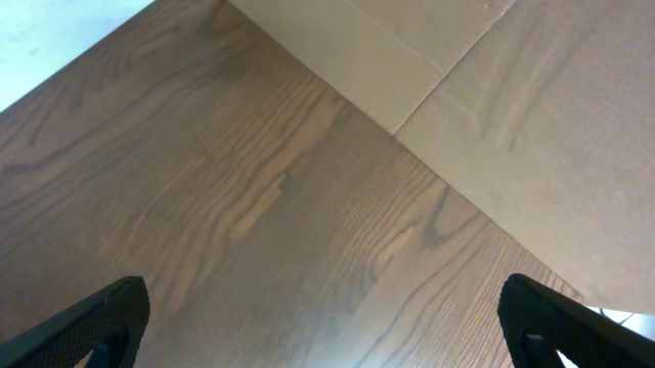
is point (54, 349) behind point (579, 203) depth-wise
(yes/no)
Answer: No.
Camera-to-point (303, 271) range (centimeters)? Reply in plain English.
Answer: Somewhere near 45.1 centimeters.
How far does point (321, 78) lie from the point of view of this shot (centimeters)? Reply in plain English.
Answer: Point (321, 78) sits about 52.7 centimeters away.
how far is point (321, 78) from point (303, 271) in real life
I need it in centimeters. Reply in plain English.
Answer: About 29.8 centimeters, straight-line.
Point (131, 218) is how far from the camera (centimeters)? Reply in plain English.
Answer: I'd say 43.6 centimeters.
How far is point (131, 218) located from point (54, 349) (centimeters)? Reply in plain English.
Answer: About 42.6 centimeters apart.
